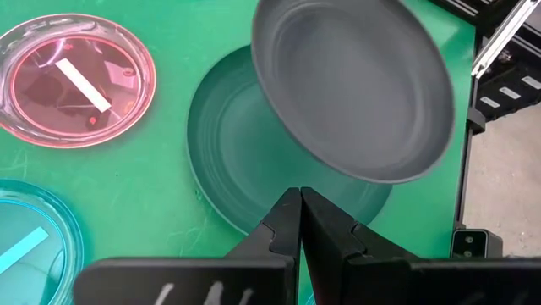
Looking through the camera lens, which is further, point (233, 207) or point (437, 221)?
point (437, 221)

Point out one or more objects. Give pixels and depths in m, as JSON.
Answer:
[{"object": "grey plates", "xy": [355, 85], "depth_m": 0.263}]

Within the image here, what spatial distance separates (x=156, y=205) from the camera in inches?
11.67

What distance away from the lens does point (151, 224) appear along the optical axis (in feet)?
0.951

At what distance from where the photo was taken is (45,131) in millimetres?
283

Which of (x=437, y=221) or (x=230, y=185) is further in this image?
(x=437, y=221)

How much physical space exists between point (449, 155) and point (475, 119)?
0.362 ft

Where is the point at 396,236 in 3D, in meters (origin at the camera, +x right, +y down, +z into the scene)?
(0.165, 0.109, 0.364)

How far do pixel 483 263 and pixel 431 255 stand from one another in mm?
403

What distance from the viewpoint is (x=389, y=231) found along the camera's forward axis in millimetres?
363

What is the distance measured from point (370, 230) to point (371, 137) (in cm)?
18.6

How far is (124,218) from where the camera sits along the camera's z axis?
11.21 inches

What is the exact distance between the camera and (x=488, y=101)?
0.700 m

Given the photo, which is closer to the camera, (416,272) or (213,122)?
(416,272)

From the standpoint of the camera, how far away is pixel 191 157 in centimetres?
28.4

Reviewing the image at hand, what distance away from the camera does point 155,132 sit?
31.9cm

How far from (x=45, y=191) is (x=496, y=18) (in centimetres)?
78.8

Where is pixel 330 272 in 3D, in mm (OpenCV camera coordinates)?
(14, 29, 68)
